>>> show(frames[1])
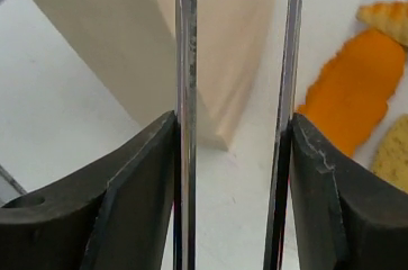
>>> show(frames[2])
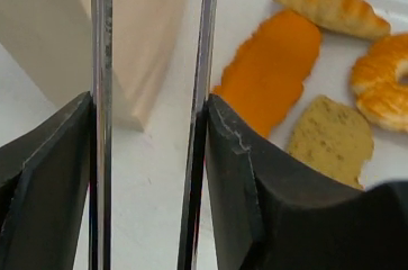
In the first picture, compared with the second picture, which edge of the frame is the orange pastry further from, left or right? Left.
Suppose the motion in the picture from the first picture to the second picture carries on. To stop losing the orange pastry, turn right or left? Left.
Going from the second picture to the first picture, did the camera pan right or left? Left.
